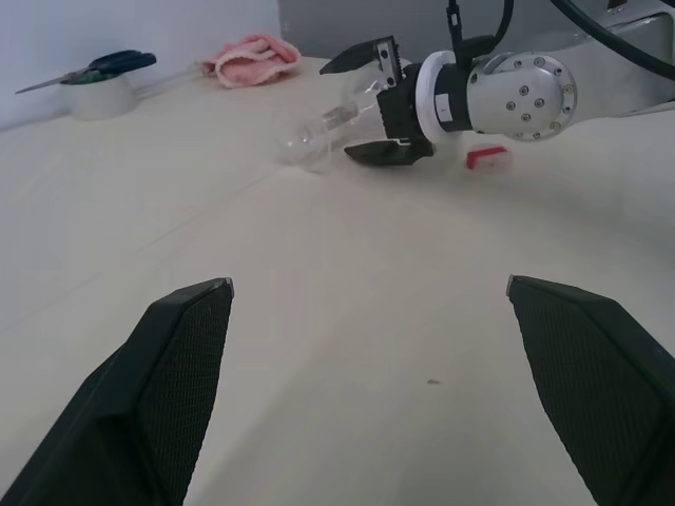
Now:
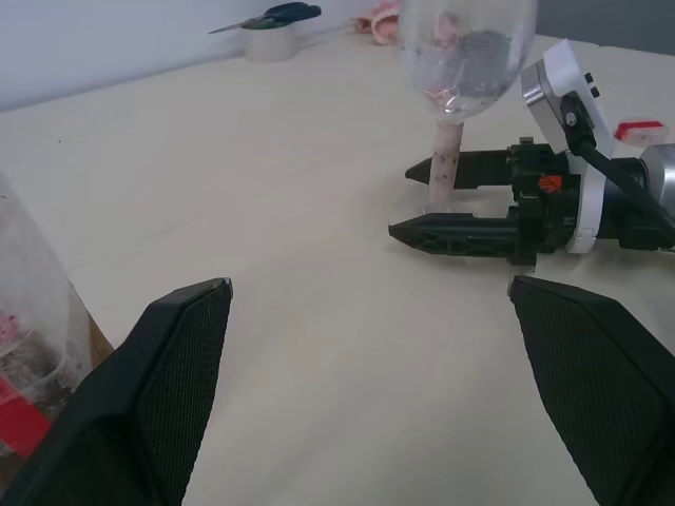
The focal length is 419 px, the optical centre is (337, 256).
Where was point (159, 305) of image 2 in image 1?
on the gripper
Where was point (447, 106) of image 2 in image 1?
moved
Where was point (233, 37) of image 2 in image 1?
[52, 95]
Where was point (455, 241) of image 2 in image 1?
moved
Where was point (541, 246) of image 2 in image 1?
moved
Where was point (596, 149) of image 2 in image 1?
moved
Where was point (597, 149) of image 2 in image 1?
moved
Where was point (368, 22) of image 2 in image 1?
[213, 66]
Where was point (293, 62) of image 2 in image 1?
[132, 116]
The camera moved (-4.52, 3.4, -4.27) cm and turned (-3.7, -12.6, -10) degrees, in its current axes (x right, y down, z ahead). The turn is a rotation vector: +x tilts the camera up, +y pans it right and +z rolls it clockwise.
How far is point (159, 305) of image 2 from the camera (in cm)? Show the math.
In image 1: it moves with the camera, so can't triangulate
Depth ≈ 7.6 cm
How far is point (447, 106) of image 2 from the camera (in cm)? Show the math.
In image 1: it moved, so can't triangulate
Depth ≈ 21.6 cm
